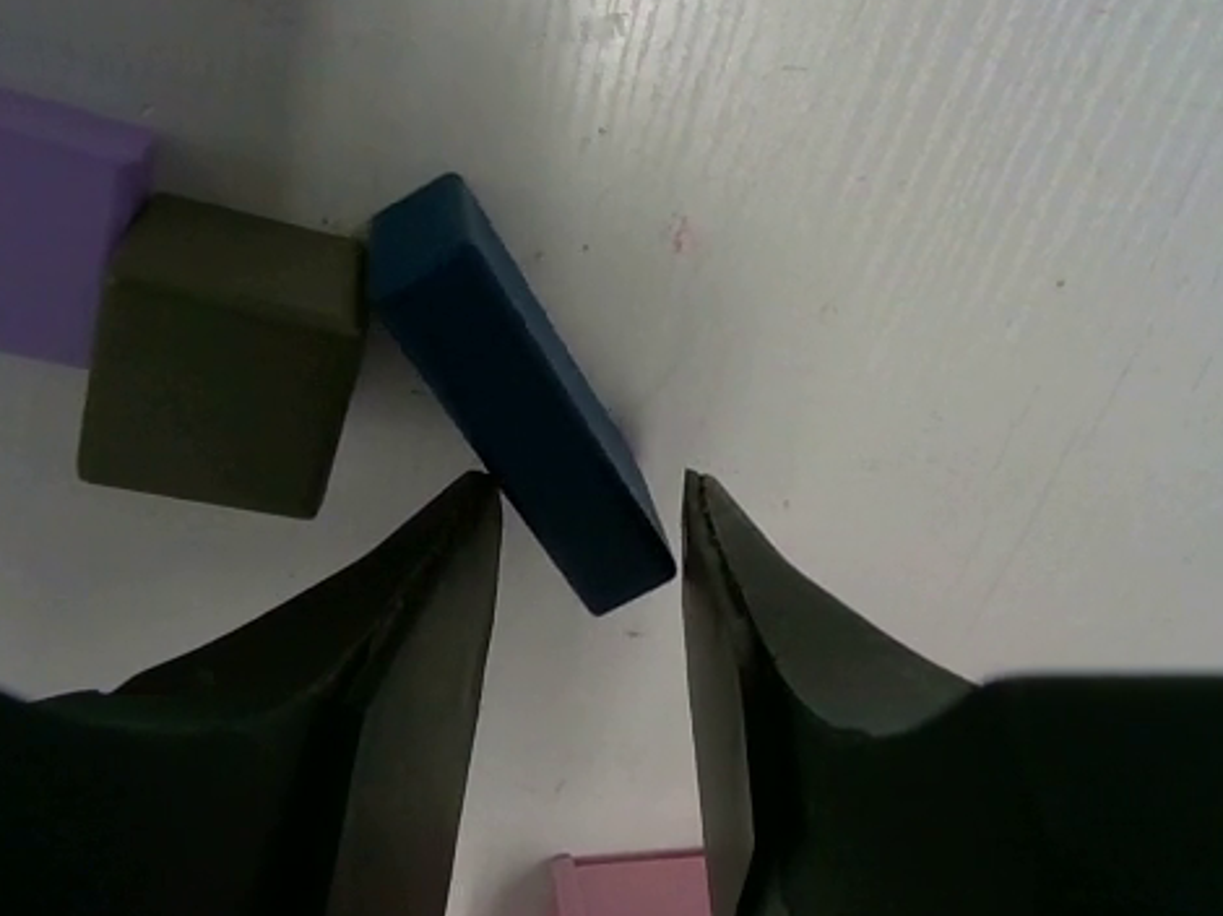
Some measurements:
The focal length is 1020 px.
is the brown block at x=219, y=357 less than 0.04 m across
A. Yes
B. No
A
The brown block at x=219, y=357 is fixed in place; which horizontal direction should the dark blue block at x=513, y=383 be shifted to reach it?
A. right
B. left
B
